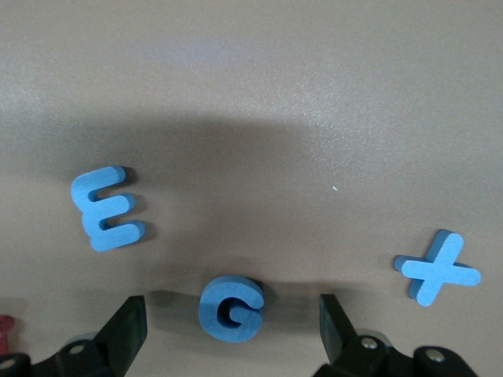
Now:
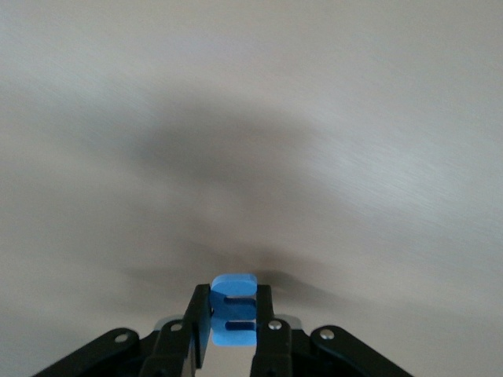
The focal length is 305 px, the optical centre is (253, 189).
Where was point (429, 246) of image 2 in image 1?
[93, 24]
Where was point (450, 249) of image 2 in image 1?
[118, 22]
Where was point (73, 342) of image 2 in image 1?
out of view
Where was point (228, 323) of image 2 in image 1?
moved
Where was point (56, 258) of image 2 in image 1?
out of view
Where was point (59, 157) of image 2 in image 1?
out of view
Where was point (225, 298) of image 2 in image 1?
moved
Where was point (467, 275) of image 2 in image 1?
[148, 51]
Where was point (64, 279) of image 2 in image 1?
out of view
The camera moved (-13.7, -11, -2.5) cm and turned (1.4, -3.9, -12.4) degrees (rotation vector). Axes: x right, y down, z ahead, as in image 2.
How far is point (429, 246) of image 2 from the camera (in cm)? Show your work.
In image 1: (93, 24)
Lens distortion: small
Corrected for the turn = (93, 24) rotated by (-1.4, 3.9, 12.4) degrees = (157, 11)
Parallax in x = 157 − 429 = -272 px
Pixels from centre = 157 − 253 = -96 px
Depth = (focal length × move right − pixels from centre × move ahead) ÷ parallax = (305 × (-13.7) − (-96) × (-2.5)) ÷ (-272) = (-4178.5 − 240) ÷ (-272) = -4418.5 ÷ (-272) = 16.2 cm
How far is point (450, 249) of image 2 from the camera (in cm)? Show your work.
In image 1: (118, 22)
Lens distortion: small
Corrected for the turn = (118, 22) rotated by (-1.4, 3.9, 12.4) degrees = (180, 13)
Parallax in x = 180 − 450 = -270 px
Pixels from centre = 180 − 253 = -73 px
Depth = (focal length × move right − pixels from centre × move ahead) ÷ parallax = (305 × (-13.7) − (-73) × (-2.5)) ÷ (-270) = (-4178.5 − 182.5) ÷ (-270) = -4361 ÷ (-270) = 16.2 cm
